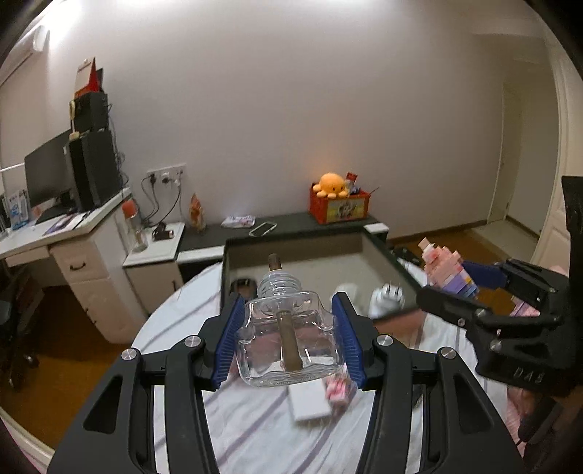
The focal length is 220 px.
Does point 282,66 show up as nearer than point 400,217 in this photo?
Yes

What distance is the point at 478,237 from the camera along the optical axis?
1.937 meters

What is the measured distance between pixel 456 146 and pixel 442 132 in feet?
0.867

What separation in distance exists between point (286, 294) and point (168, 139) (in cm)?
125.9

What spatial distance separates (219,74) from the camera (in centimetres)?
92.7

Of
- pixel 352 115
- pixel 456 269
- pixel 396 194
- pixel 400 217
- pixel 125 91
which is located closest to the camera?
pixel 456 269

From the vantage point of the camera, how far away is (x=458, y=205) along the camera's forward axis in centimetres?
187.6

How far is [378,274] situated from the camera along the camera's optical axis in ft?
1.270

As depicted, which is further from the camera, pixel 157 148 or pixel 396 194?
pixel 396 194

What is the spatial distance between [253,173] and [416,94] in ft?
4.547

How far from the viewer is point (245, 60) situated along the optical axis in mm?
923

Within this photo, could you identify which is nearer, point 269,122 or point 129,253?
point 129,253

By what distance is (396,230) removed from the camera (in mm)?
1771

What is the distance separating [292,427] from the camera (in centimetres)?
17.3

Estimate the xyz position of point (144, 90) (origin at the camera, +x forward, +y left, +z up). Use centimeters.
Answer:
(84.2, 77.0, 81.4)

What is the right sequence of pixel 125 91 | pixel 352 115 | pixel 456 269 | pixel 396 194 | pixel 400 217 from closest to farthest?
pixel 456 269
pixel 125 91
pixel 352 115
pixel 396 194
pixel 400 217

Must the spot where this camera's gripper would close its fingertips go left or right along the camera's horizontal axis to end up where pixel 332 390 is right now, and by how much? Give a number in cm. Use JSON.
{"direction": "right", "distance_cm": 4.9}

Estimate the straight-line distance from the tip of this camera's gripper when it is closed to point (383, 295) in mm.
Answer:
194

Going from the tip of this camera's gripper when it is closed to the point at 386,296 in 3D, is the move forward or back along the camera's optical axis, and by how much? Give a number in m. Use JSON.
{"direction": "forward", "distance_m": 0.137}

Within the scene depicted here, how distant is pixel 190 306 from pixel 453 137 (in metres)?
2.300

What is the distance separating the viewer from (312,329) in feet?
0.333

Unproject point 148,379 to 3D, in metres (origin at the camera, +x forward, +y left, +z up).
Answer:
(0.060, 0.051, -0.052)

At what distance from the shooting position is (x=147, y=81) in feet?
2.687

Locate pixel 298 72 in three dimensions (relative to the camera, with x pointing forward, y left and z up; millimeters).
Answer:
(1022, -73, 959)

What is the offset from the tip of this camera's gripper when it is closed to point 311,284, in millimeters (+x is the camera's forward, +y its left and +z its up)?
(248, -44, -41)

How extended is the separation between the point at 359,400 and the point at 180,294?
0.323 metres

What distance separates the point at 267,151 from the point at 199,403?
1.293 metres
